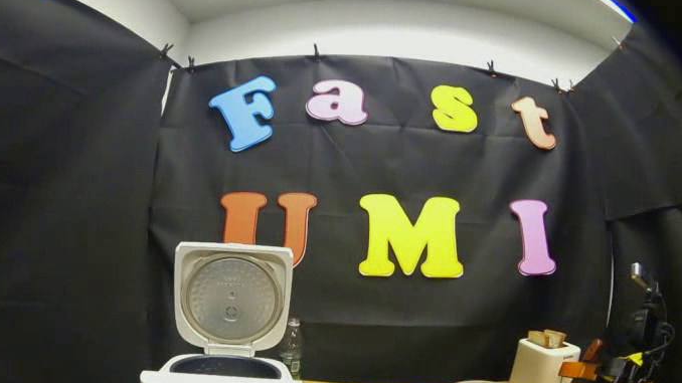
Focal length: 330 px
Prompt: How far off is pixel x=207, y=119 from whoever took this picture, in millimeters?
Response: 1167

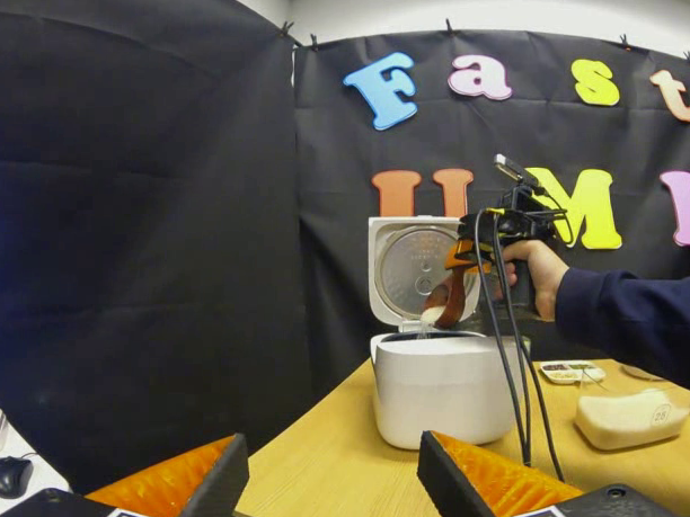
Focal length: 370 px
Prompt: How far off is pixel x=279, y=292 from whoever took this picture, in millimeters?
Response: 1096

